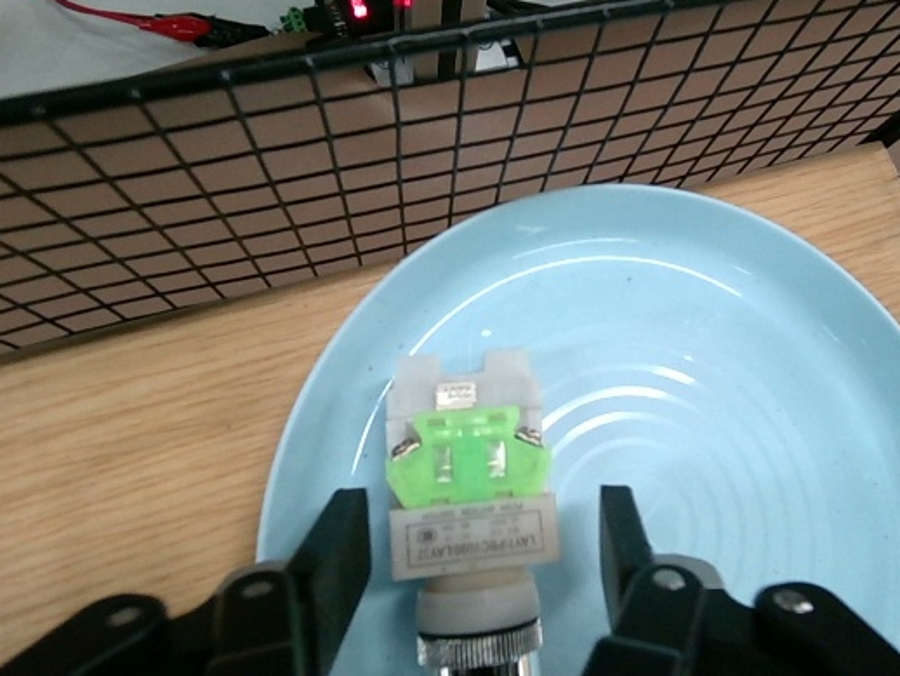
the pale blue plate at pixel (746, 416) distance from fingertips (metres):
0.084
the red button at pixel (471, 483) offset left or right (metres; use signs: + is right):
-0.003
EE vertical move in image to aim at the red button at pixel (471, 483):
up
